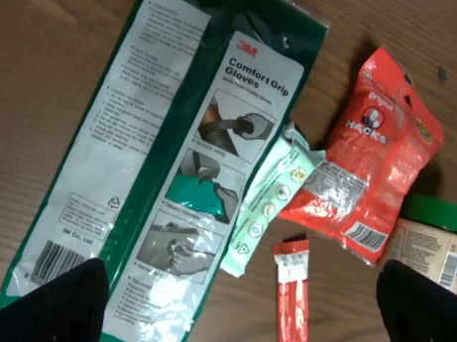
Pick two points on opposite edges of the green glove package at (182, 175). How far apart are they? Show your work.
Actual size ≈ 12.7 cm
Edge pixels: (79, 126), (240, 203)
Size in pixels = sqrt((240 - 79)^2 + (203 - 126)^2) = 178 px
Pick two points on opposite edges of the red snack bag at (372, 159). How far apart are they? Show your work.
Actual size ≈ 15.2 cm
Edge pixels: (329, 236), (413, 87)
Size in pixels = sqrt((413 - 329)^2 + (236 - 87)^2) = 171 px
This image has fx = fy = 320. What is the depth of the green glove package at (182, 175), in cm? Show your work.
Depth = focal length * actual size / size in pixels = 320 * 12.7 / 178 = 22.8 cm
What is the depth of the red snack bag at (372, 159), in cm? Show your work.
Depth = focal length * actual size / size in pixels = 320 * 15.2 / 171 = 28.4 cm
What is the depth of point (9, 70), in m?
0.218
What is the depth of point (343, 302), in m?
0.316
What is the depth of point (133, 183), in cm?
22.8
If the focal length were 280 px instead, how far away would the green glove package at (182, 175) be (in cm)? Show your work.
Depth = focal length * actual size / size in pixels = 280 * 12.7 / 178 = 20.0 cm
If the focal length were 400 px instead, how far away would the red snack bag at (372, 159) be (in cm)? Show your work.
Depth = focal length * actual size / size in pixels = 400 * 15.2 / 171 = 35.6 cm
